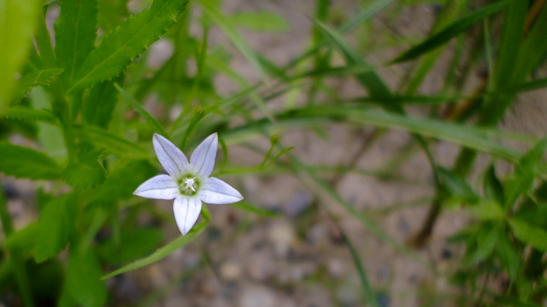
distance from camera to the white star-shaped flower at x=187, y=180 (inches)?
~3.9 inches
Of point x=500, y=229 and the blade of grass at x=165, y=248, which lies nearer to the camera?
The blade of grass at x=165, y=248
What's the spatial distance between the green foliage at x=136, y=32 and the blade of grass at x=165, y=248 (inches)?
~1.2 inches
What's the camera's distance to the green foliage at x=136, y=32 (inches)?
~3.6 inches
depth of the broad green leaf at x=77, y=21
Answer in inches.
~3.8 inches
Is point x=454, y=3 located more distant from the camera compared to point x=97, y=70?
Yep
Roughly how far is the white star-shaped flower at x=187, y=180 from the broad green leaf at x=77, y=21 in the actual scene (inches)?
~1.1 inches
What's the depth of point x=76, y=86 in this frame (inches)?
~3.7 inches
